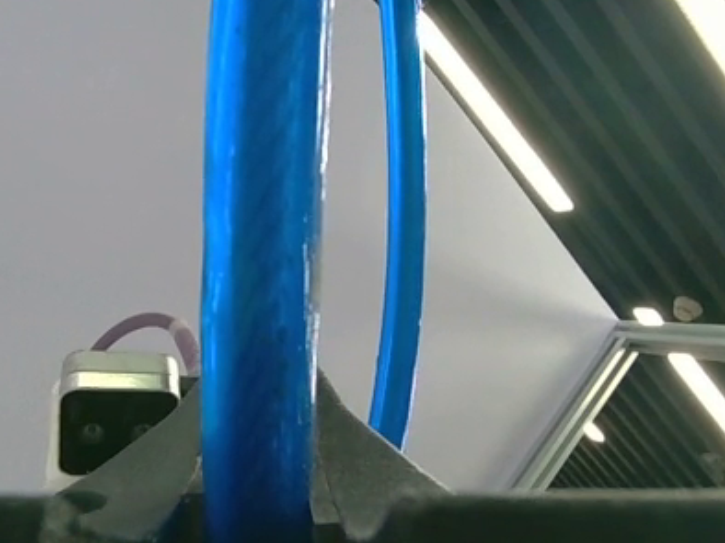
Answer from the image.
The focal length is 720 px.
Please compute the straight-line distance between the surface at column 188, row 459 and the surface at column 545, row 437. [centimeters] 89.2 cm
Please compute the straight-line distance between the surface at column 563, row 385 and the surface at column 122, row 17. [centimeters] 68.1 cm
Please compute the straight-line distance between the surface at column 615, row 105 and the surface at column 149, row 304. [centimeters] 194.0 cm
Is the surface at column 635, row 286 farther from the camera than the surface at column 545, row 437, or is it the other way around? The surface at column 635, row 286
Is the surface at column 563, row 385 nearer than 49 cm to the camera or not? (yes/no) No
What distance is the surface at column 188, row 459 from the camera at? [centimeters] 8.7 cm
